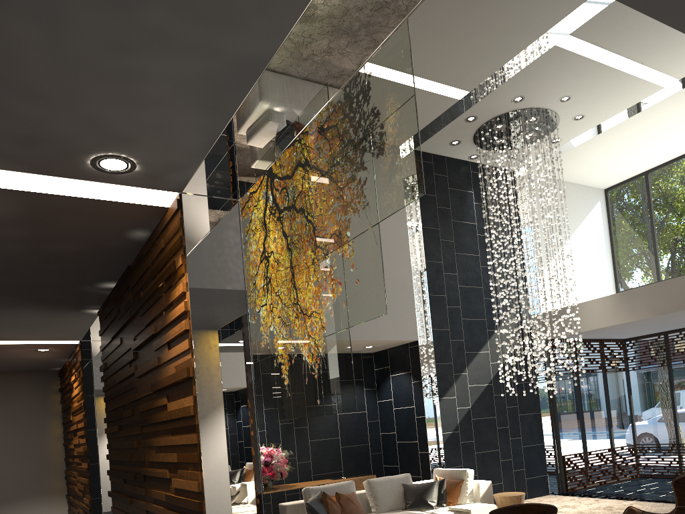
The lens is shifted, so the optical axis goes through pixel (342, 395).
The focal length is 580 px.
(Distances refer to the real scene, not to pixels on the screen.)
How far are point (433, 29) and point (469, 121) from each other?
230 centimetres

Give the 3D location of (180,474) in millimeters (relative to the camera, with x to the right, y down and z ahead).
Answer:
(-865, 420, 3088)

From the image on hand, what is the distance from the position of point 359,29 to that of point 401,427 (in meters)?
8.03

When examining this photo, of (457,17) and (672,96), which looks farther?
(672,96)

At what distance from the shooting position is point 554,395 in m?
10.5

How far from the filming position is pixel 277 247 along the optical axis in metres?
4.82

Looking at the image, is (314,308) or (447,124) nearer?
(314,308)

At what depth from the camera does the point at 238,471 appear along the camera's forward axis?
2904 millimetres

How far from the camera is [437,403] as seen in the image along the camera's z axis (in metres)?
9.17

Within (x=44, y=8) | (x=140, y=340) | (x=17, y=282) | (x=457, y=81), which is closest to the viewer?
(x=44, y=8)

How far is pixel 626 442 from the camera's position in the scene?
11.5 meters

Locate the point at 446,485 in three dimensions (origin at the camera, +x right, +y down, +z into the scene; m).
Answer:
(1.35, 1.17, 7.48)

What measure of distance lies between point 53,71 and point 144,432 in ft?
7.84

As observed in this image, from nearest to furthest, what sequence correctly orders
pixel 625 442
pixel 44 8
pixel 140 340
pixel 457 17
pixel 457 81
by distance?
pixel 44 8 → pixel 140 340 → pixel 457 17 → pixel 457 81 → pixel 625 442

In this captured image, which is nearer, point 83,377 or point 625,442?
point 83,377

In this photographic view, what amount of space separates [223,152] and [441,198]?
25.4 ft

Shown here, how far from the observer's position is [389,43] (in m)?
3.36

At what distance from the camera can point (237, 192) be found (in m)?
2.94

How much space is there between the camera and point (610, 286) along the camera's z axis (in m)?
11.7

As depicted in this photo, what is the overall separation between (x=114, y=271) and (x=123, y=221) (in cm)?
98

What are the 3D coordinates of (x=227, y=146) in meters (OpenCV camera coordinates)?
(-0.49, -1.06, 2.46)

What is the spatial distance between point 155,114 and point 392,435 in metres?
8.00

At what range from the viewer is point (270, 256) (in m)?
4.95
